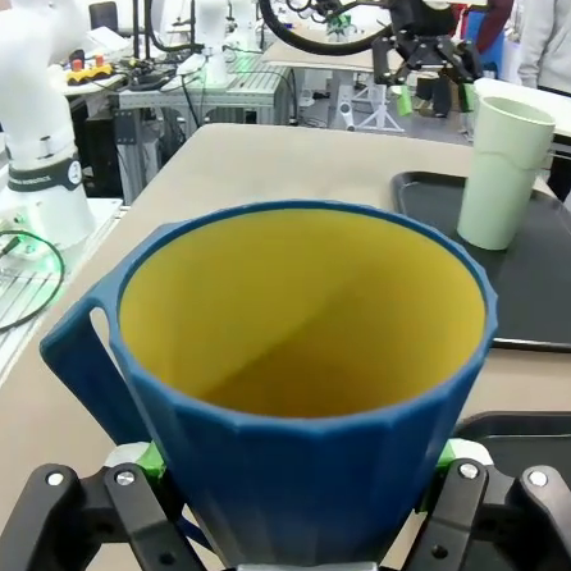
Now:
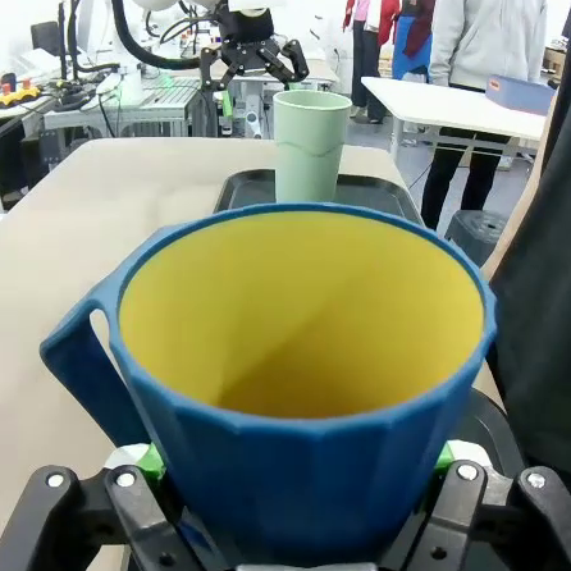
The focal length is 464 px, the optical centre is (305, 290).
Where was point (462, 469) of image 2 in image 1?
on the gripper
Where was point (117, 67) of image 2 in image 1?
[200, 48]
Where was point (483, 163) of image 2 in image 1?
[562, 167]
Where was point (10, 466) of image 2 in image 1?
hidden
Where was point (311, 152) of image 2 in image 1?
[518, 166]
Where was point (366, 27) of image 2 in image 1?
hidden
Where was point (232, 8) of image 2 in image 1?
out of view
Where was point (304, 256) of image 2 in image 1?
moved
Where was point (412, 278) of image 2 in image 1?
moved
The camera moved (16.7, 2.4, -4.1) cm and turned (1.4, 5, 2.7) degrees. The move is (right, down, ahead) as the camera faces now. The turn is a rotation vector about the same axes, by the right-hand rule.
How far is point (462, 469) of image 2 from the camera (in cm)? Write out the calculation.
Same point in image 1: it moves with the camera, so can't triangulate
Depth ≈ 9.6 cm
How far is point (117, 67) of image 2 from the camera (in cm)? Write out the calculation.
Same point in image 1: (200, 48)
Lens distortion: too large to triangulate
Depth ≈ 154.8 cm
